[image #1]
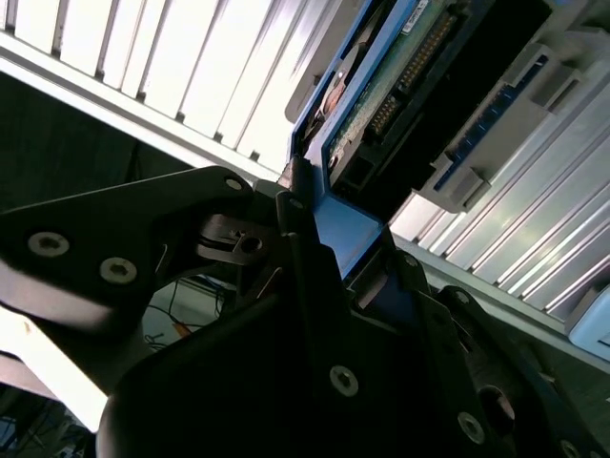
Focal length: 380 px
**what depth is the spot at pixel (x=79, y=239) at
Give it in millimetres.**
Looking through the camera, the spot at pixel (x=79, y=239) is about 74 mm away.

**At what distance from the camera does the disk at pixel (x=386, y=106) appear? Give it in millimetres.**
The disk at pixel (x=386, y=106) is at a depth of 124 mm.

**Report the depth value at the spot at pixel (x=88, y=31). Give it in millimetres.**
Measured from the camera, the spot at pixel (x=88, y=31) is 327 mm away.

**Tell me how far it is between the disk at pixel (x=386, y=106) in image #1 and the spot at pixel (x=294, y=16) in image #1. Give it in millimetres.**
Measured point to point, the disk at pixel (x=386, y=106) in image #1 and the spot at pixel (x=294, y=16) in image #1 are 235 mm apart.

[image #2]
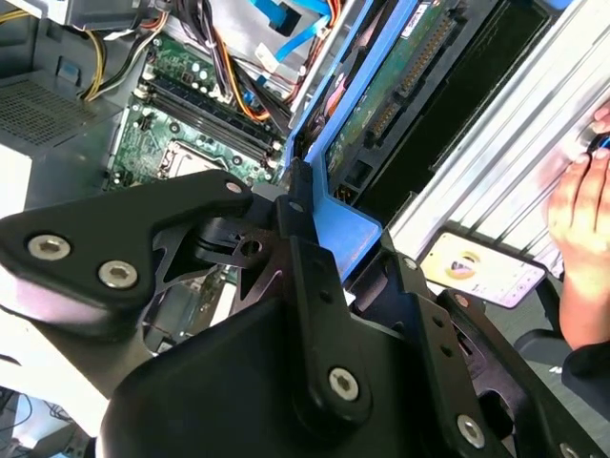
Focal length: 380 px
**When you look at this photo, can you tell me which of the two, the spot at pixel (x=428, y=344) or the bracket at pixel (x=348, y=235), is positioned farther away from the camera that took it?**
Measured from the camera, the farther of the spot at pixel (x=428, y=344) and the bracket at pixel (x=348, y=235) is the bracket at pixel (x=348, y=235).

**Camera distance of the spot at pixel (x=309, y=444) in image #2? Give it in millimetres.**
The spot at pixel (x=309, y=444) in image #2 lies at roughly 61 mm from the camera.

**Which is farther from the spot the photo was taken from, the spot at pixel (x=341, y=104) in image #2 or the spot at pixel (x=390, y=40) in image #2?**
Between the spot at pixel (x=341, y=104) in image #2 and the spot at pixel (x=390, y=40) in image #2, the one lying at greater depth is the spot at pixel (x=341, y=104) in image #2.

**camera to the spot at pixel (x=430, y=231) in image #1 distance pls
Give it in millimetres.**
The estimated depth of the spot at pixel (x=430, y=231) in image #1 from the camera is 411 mm.

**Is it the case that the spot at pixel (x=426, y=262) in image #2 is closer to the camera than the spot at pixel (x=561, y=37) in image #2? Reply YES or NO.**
NO.

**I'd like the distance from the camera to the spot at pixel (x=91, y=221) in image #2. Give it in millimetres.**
From the lens, the spot at pixel (x=91, y=221) in image #2 is about 77 mm away.

